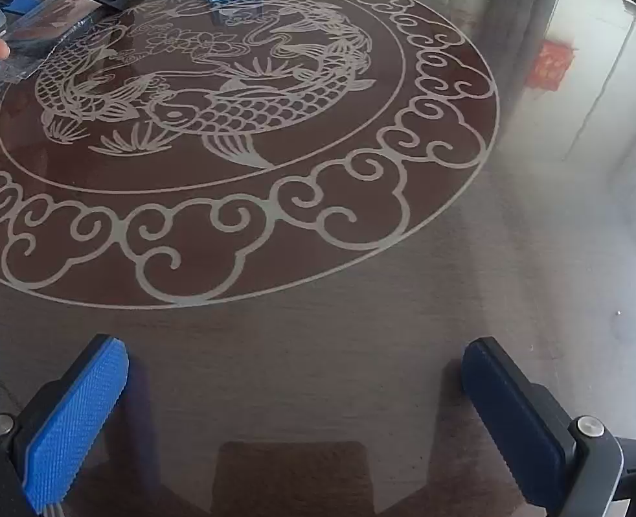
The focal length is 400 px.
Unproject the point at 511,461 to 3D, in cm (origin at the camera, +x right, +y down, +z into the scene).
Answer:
(4.8, 5.1, 8.1)

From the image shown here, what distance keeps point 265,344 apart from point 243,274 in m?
0.026

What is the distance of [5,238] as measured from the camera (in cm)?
13.5

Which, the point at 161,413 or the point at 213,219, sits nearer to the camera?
the point at 161,413

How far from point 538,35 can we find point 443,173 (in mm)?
220

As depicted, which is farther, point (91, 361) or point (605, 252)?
point (605, 252)

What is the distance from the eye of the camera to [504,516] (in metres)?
0.096

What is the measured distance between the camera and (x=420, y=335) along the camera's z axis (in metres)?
0.127

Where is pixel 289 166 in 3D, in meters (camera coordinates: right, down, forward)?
(-0.012, -0.038, 0.162)

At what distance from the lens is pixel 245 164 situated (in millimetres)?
161

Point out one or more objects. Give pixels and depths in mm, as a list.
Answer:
- bagged case [52, 30]: 214 mm
- table [285, 234]: 145 mm

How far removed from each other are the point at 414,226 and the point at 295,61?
4.81 inches

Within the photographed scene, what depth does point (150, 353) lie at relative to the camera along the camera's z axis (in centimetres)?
11.8

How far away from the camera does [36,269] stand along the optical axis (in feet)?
0.425

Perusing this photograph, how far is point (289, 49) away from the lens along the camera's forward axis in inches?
8.33

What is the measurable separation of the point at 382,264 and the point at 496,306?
0.148 ft

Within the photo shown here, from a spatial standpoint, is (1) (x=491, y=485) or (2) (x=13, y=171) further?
(2) (x=13, y=171)

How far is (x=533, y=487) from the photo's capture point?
2.68 inches
